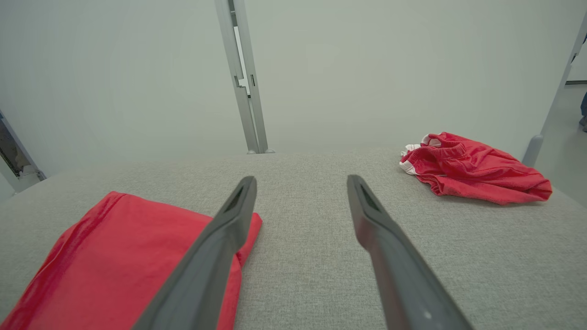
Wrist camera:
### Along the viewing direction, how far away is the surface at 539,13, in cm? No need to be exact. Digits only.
58

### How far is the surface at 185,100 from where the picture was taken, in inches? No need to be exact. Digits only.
31

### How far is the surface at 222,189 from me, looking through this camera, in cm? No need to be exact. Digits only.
37

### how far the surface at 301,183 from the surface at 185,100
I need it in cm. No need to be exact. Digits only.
61

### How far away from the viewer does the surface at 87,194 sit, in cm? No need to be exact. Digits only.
41

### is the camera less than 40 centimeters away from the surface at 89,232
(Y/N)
Y

